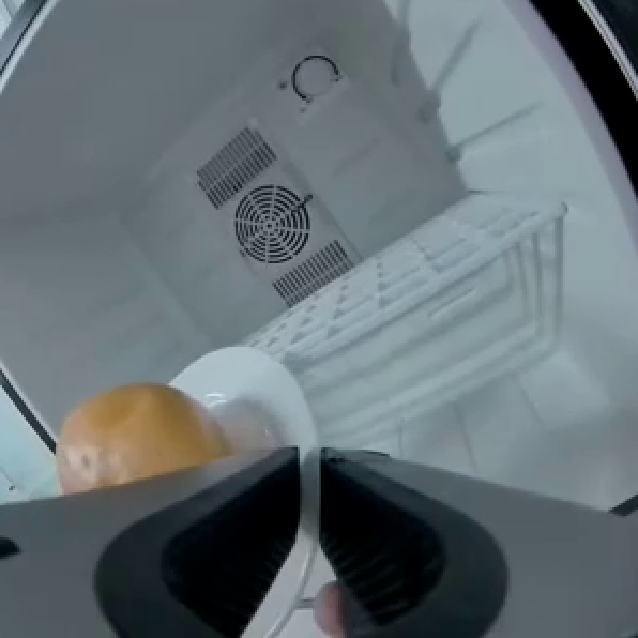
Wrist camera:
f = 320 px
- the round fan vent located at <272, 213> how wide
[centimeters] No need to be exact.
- 8cm
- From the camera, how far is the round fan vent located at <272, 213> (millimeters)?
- 318mm
